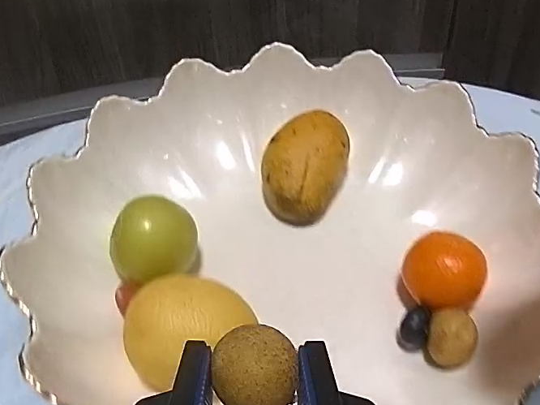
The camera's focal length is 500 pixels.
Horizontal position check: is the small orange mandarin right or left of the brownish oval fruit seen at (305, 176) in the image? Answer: Right
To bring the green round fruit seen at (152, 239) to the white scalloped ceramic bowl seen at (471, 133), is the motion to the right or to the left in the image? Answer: Right
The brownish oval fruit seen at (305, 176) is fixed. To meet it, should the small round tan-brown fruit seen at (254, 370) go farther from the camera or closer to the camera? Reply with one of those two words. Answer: Farther
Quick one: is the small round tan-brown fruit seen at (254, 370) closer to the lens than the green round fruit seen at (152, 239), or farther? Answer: Closer
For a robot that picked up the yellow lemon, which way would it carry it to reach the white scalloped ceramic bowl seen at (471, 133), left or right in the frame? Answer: Right
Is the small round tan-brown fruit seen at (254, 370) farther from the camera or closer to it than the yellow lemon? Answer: Closer
